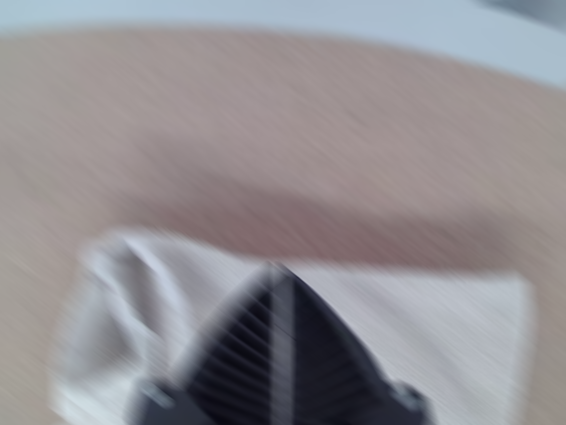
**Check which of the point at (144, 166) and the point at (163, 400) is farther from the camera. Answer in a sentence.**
Between the point at (163, 400) and the point at (144, 166), the one that lies farther from the camera is the point at (144, 166).

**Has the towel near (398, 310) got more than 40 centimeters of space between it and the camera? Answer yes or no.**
No

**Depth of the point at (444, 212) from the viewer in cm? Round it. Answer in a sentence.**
The distance from the camera to the point at (444, 212) comes out to 25 centimeters.

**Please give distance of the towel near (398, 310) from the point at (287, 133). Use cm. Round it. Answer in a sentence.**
As the crow flies, the towel near (398, 310) to the point at (287, 133) is 11 centimeters.

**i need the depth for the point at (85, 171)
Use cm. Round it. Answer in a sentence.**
The point at (85, 171) sits 25 centimeters from the camera.

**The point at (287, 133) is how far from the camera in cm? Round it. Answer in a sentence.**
The point at (287, 133) lies at roughly 26 centimeters from the camera.

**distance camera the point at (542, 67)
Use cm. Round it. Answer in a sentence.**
In camera coordinates, the point at (542, 67) has a depth of 27 centimeters.

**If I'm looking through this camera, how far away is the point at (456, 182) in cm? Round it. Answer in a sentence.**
The distance from the camera to the point at (456, 182) comes out to 25 centimeters.

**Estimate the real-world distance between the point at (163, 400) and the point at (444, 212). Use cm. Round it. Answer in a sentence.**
The real-world distance between the point at (163, 400) and the point at (444, 212) is approximately 19 centimeters.

